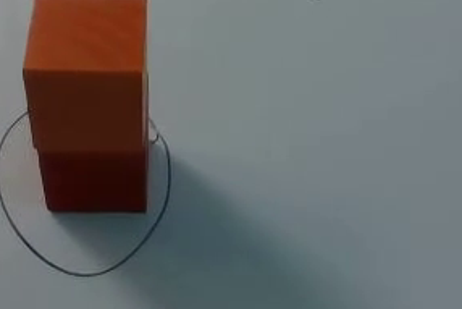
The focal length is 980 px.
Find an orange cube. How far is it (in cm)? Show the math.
Pixel: (86, 68)
Opposite edges: (23, 72), (146, 72)
Size in pixels = 146 − 23 = 123 px
True size ≈ 5.0 cm
Depth = focal length × true size ÷ size in pixels = 980 × 5.0 ÷ 123 = 39.8 cm
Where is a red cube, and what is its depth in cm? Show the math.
Pixel: (92, 180)
Opposite edges: (42, 179), (146, 179)
Size in pixels = 146 − 42 = 104 px
True size ≈ 4.8 cm
Depth = focal length × true size ÷ size in pixels = 980 × 4.8 ÷ 104 = 45.2 cm
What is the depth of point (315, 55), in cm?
55.2
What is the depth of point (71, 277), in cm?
45.2
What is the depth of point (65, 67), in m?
0.396
